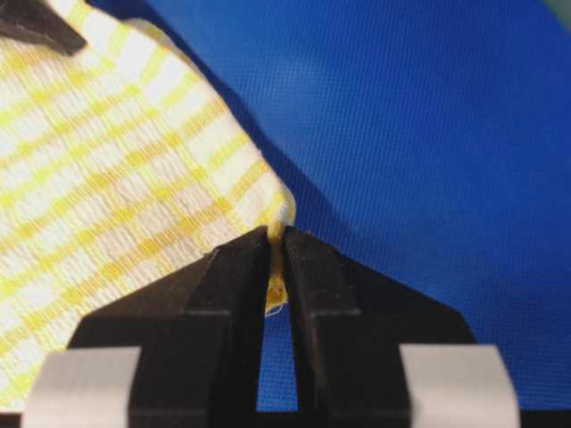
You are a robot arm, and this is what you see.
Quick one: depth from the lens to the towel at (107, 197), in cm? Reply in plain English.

In this image, the depth of the towel at (107, 197) is roughly 18.2 cm.

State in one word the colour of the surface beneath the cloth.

Blue

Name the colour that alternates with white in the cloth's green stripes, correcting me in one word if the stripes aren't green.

Yellow

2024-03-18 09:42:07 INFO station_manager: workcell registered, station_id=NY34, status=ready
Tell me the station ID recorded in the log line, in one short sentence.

The station ID is NY34.

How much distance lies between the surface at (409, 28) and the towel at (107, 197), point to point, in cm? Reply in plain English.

Measured in 3D, the distance from the surface at (409, 28) to the towel at (107, 197) is 12.5 cm.

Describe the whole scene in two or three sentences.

A striped yellow and white cloth lies on a plain blue surface, filling much of the left side of the view. Dark gripper fingers with pale grey parts reach in from the bottom and meet at the cloth's edge. Part of another dark object shows at the top left corner, over the cloth.

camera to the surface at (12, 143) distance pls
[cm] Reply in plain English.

The camera sees the surface at (12, 143) at a depth of 18.3 cm.

